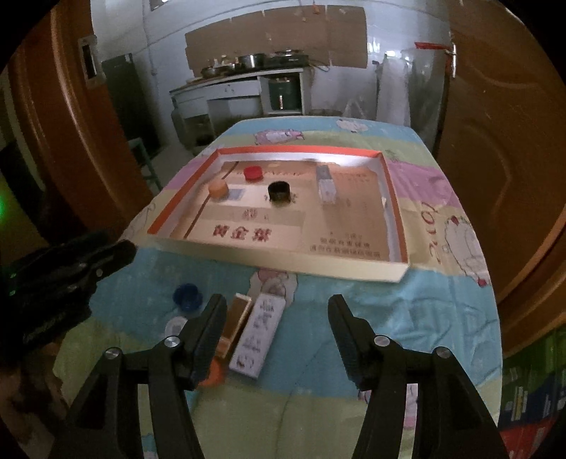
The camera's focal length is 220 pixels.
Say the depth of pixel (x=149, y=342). approx. 7.0 inches
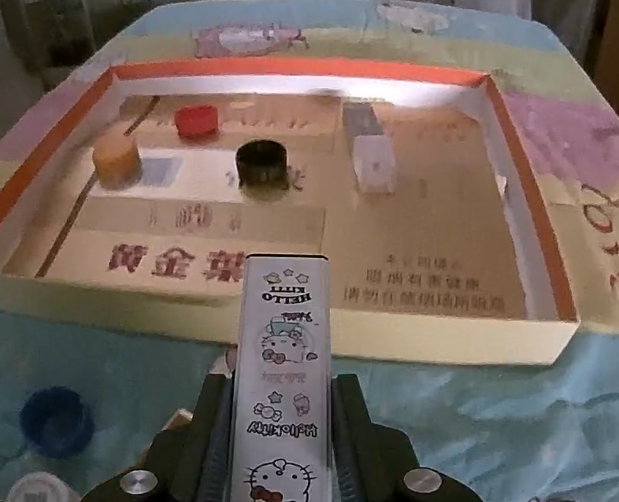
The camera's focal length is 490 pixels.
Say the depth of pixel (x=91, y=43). approx. 67.8 inches
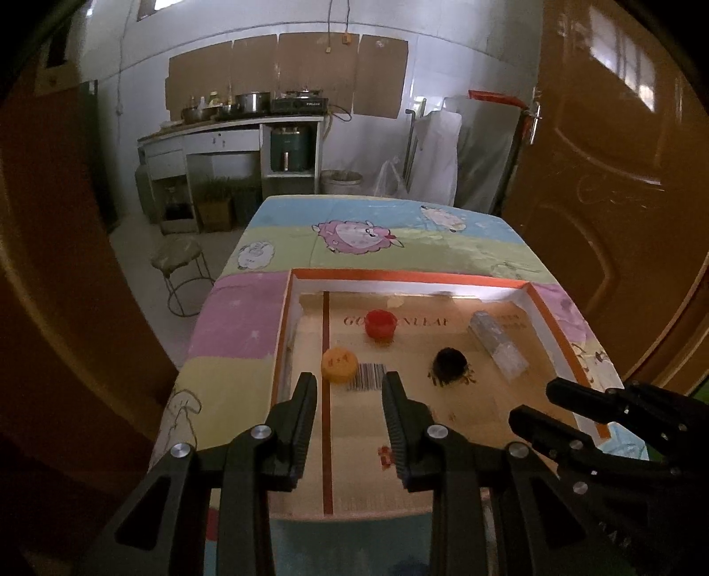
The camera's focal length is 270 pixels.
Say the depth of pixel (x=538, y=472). approx. 2.1 inches
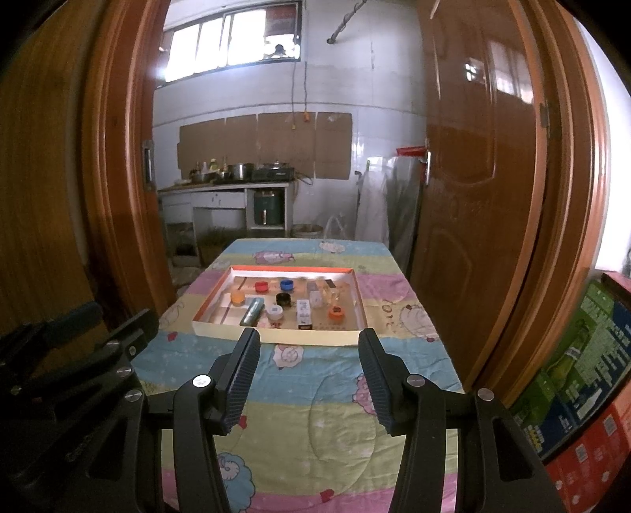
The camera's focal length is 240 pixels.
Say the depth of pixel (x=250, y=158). approx. 83.2 inches
